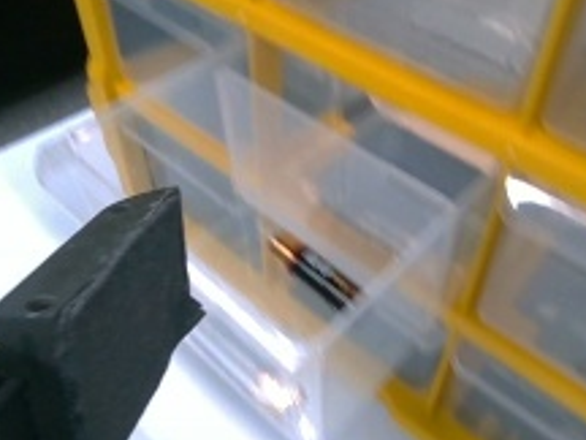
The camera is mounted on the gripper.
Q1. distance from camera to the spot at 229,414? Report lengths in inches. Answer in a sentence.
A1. The camera sees the spot at 229,414 at a depth of 13.6 in.

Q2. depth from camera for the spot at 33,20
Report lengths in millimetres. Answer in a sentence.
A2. From the lens, the spot at 33,20 is about 1331 mm away.

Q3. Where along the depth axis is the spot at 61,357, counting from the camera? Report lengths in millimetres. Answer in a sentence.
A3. The camera sees the spot at 61,357 at a depth of 68 mm.

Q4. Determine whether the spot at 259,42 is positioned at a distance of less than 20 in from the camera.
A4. Yes.

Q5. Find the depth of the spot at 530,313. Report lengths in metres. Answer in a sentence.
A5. The spot at 530,313 sits 0.217 m from the camera.

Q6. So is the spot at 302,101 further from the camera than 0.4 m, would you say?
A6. No.

